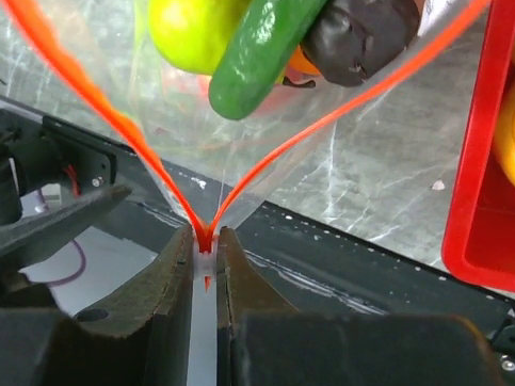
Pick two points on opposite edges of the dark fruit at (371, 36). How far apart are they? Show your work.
Actual size: about 4.1 cm
Edges: (325, 5), (398, 54)
Size in pixels = sqrt((398 - 325)^2 + (54 - 5)^2) = 88 px
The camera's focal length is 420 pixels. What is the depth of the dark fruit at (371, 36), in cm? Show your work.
Depth = focal length * actual size / size in pixels = 420 * 4.1 / 88 = 19.6 cm
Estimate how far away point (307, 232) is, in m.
0.403
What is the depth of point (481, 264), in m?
0.264
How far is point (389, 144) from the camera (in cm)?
33.5
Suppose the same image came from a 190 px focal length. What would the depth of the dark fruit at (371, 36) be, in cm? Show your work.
Depth = focal length * actual size / size in pixels = 190 * 4.1 / 88 = 8.9 cm
